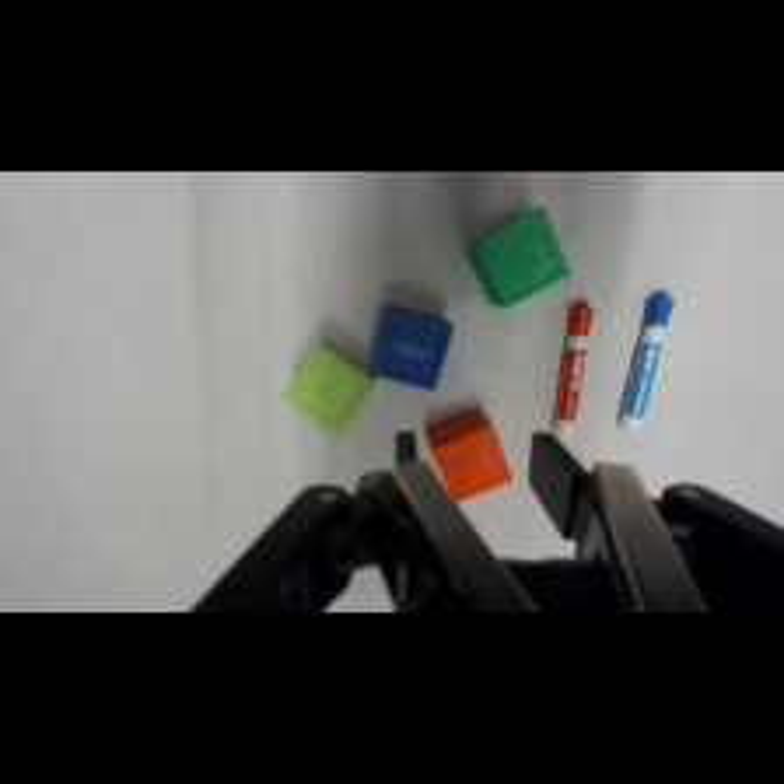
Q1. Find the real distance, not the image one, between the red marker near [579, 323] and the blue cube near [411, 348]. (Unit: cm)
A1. About 15.8 cm.

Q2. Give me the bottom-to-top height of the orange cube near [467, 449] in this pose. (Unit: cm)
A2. It's 5.1 cm tall.

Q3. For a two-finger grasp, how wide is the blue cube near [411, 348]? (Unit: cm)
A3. My estimate is 5.6 cm.

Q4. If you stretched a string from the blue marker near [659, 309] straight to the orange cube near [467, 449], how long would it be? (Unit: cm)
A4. The distance is about 21.2 cm.

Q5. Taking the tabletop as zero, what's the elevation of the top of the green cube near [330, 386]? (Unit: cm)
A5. Its top is 5.1 cm up.

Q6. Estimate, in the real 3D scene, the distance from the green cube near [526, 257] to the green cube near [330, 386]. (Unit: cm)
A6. I'd say 18.5 cm.

